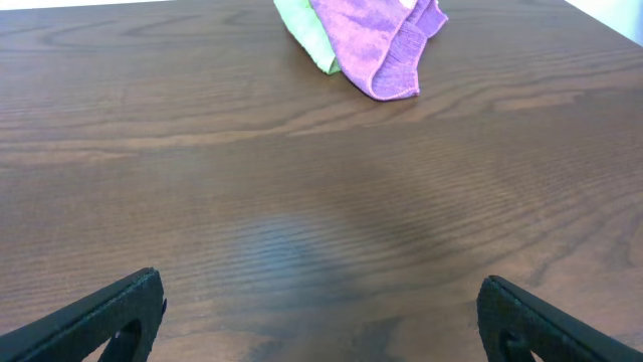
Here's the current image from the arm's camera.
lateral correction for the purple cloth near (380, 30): right
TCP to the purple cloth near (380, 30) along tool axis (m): 0.34
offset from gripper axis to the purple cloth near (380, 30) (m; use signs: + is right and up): (0.07, 0.07)
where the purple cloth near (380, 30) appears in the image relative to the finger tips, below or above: above
